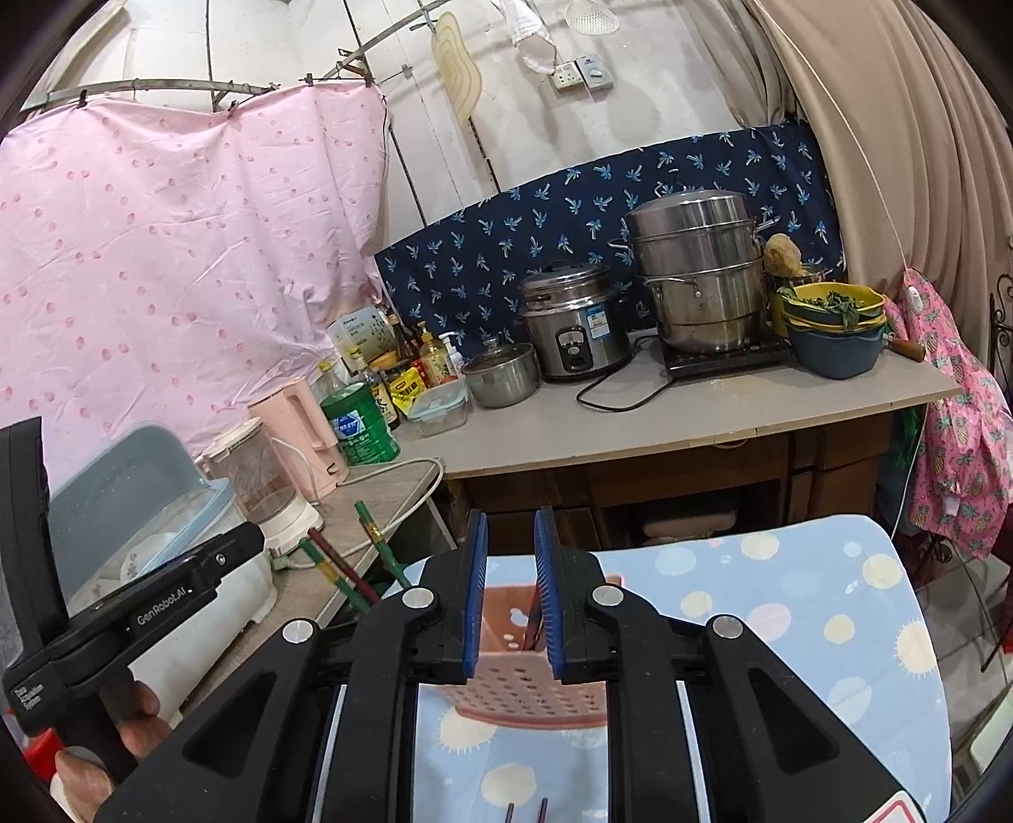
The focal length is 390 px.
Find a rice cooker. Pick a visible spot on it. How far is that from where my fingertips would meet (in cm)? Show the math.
Where the fingertips would meet: pixel (512, 534), depth: about 12.9 cm
Rice cooker: pixel (571, 304), depth: about 84.4 cm
Ahead = object depth - fingertip depth = 84.4 - 12.9 = 71.5 cm
Right of the fingertips: about 13.8 cm
Down from the fingertips: about -30.8 cm
Distance = sqrt(ahead^2 + right^2 + down^2) = sqrt(71.5^2 + 13.8^2 + (-30.8)^2) = 79.1 cm
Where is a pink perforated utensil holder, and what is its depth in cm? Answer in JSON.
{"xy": [511, 690], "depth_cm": 25.4}
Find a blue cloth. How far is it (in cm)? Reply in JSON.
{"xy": [455, 275], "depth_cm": 117.2}
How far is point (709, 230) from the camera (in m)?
0.593
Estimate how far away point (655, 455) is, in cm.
70.3
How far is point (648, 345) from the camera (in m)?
1.016
